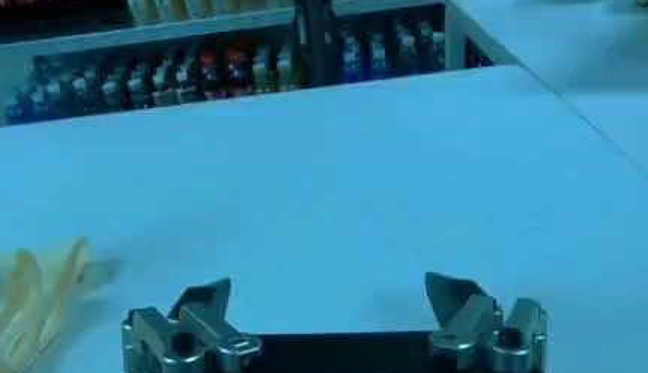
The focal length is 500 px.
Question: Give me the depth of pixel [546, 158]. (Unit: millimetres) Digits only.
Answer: 430

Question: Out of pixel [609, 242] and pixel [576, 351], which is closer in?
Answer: pixel [576, 351]

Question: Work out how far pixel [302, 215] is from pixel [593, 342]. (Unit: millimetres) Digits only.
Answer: 214

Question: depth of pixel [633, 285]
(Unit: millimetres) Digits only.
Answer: 321

